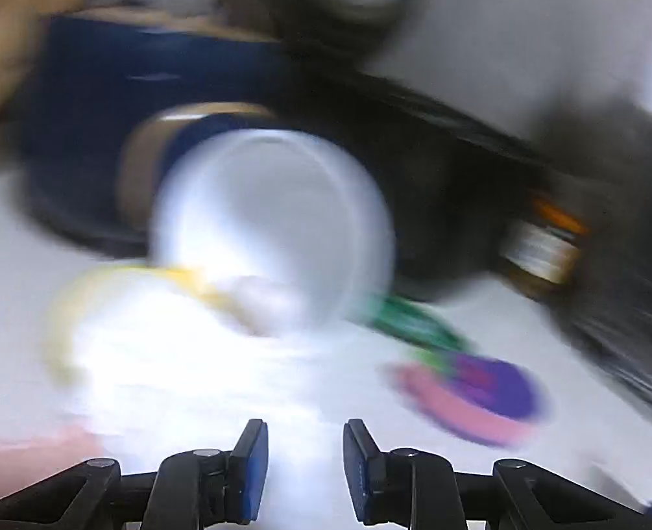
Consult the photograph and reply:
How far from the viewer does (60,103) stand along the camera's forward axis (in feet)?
0.95

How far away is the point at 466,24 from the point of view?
2.160ft

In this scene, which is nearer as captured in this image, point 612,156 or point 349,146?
point 349,146

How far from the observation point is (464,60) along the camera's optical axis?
0.67m

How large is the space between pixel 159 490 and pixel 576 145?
705mm

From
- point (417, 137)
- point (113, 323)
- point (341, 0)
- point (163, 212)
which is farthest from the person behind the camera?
point (341, 0)

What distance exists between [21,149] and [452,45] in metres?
0.62

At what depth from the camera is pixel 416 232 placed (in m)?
0.43

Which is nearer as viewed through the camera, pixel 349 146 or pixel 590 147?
pixel 349 146

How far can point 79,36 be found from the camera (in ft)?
0.89

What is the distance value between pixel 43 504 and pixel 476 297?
50.9cm

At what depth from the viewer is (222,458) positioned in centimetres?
10.1

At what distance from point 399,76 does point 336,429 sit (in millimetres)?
637

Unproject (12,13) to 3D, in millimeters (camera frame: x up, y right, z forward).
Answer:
(230, -267, 309)

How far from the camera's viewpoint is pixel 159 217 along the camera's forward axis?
327 mm

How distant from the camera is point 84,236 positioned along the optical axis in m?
0.38

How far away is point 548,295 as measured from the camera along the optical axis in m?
0.59

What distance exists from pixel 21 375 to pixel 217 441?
0.414ft

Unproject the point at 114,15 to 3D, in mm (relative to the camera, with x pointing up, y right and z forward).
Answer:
(183, -148, 285)

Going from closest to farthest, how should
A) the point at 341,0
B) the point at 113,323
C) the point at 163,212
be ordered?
the point at 113,323
the point at 163,212
the point at 341,0

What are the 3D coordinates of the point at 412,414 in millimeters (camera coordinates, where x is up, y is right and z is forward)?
(-105, 62, 322)

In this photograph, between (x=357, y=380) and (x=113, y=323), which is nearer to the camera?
(x=113, y=323)

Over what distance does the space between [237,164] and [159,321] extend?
11.7 cm
